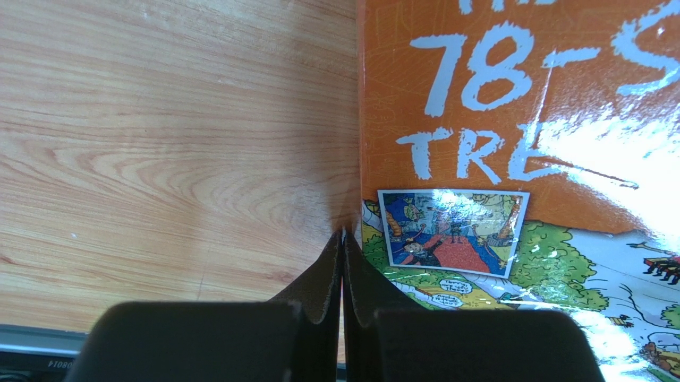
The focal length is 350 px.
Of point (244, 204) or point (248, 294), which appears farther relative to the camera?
point (248, 294)

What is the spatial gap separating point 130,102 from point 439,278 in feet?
0.383

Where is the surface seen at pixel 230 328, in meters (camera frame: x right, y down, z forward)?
(-0.011, 0.012, 0.032)

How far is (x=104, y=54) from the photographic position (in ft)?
0.299

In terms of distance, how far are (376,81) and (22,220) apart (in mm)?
157

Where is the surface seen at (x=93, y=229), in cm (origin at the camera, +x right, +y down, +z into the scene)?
(-10.8, 1.5, 14.7)

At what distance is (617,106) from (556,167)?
0.020 m

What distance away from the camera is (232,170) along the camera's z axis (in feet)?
0.401

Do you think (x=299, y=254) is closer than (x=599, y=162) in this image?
No

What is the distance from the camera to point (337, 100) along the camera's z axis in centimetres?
10.2

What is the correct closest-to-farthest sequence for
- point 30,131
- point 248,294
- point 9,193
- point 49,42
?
point 49,42 < point 30,131 < point 9,193 < point 248,294

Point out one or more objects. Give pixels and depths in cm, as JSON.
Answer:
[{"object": "book", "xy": [511, 143], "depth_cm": 9.4}]

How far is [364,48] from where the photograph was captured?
0.287ft

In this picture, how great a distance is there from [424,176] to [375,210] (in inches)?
0.80

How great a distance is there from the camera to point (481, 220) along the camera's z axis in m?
0.109

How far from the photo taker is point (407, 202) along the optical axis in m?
0.110

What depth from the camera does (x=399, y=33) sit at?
0.084m

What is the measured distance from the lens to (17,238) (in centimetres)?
15.1
